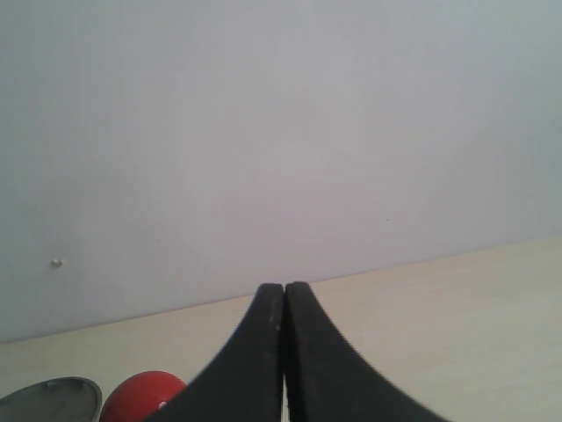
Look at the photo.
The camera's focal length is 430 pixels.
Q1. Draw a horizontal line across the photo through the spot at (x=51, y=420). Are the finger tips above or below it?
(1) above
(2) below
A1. (1) above

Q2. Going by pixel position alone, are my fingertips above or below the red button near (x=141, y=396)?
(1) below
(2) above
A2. (2) above

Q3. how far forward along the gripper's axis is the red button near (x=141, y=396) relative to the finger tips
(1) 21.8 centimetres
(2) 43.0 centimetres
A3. (1) 21.8 centimetres

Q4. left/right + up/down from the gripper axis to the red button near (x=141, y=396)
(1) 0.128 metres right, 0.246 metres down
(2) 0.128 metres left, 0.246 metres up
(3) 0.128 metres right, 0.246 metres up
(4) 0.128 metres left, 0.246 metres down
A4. (4) 0.128 metres left, 0.246 metres down

